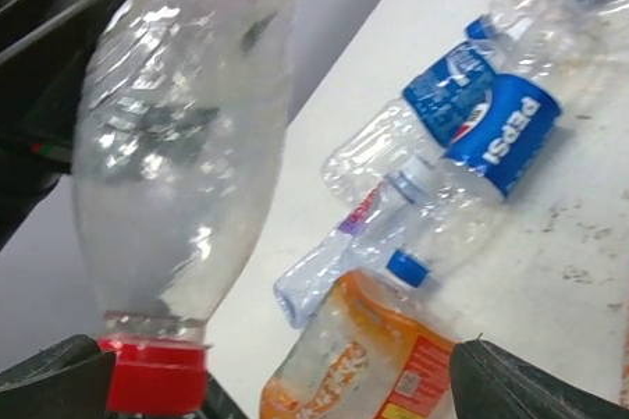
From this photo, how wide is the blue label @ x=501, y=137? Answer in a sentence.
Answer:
The width of the blue label @ x=501, y=137 is 0.053 m.
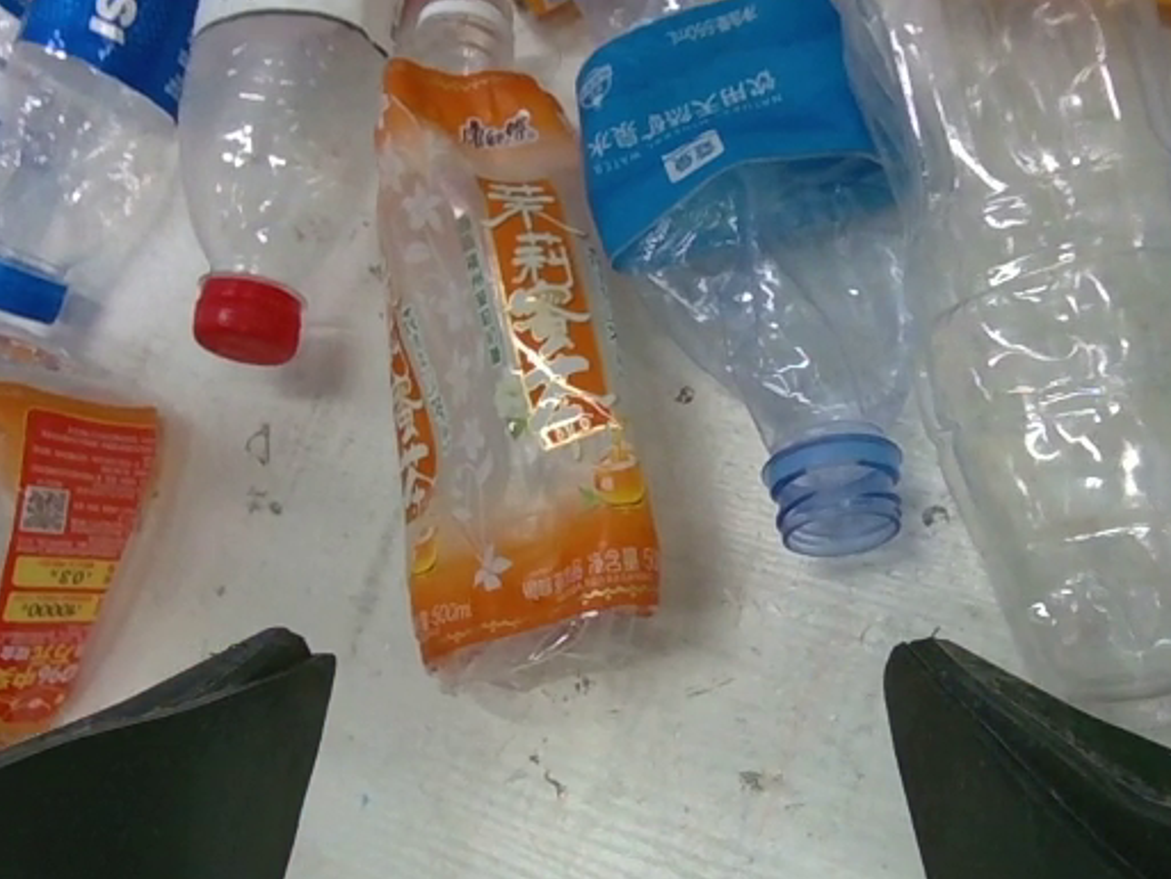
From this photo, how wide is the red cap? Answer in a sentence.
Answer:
The width of the red cap is 0.032 m.
